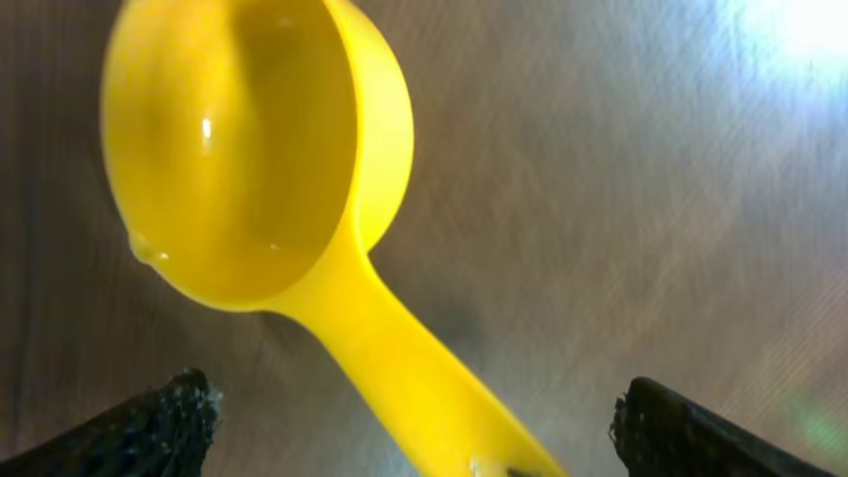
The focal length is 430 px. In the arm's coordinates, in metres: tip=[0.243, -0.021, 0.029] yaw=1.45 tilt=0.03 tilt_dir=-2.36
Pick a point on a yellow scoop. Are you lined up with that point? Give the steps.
Yellow scoop: at (257, 113)
Going straight down, the gripper lands at: (424, 296)
Error right in the image ≈ -0.045 m
Error up in the image ≈ 0.055 m
Image right, in the arm's axes = (cos(yaw), sin(yaw)) = (cos(1.45), sin(1.45)) = (0.121, 0.993)
Image up, in the arm's axes = (-sin(yaw), cos(yaw)) = (-0.993, 0.121)
Move = error right · image right + error up · image up = -0.045 · (0.121, 0.993) + 0.055 · (-0.993, 0.121) = (-0.060, -0.038) m
Goal = tip + move = (0.243, -0.021) + (-0.060, -0.038) = (0.183, -0.059) m
Length of the move = √((-0.060)² + (-0.038)²) = 0.071 m
Lined up (within 0.02 m)? 0.071 ≥ 0.02, so no
